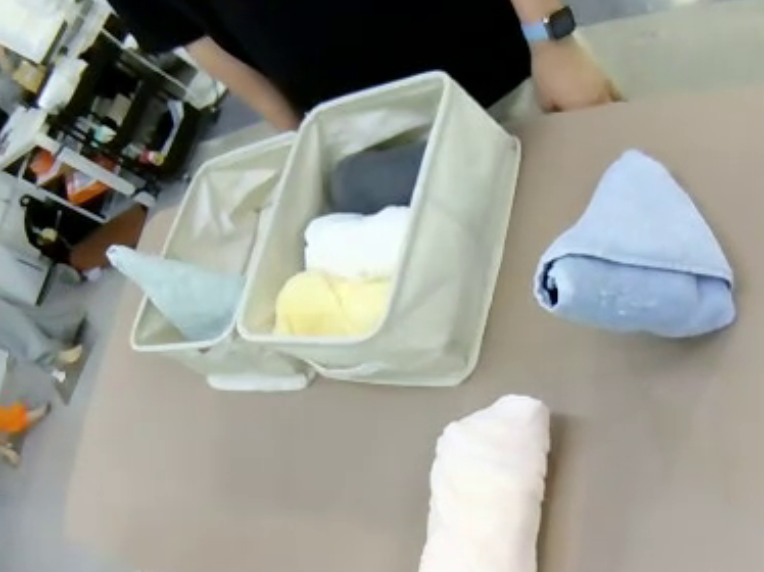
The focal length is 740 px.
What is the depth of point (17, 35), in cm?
271.0
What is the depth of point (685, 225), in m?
0.574
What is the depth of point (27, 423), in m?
3.378
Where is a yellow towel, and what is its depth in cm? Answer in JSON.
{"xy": [327, 303], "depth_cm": 74.8}
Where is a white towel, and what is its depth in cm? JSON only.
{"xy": [360, 242], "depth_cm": 73.7}
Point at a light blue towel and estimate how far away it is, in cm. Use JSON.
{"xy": [638, 260], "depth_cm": 51.3}
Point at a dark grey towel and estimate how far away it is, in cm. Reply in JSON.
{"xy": [372, 180], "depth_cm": 77.5}
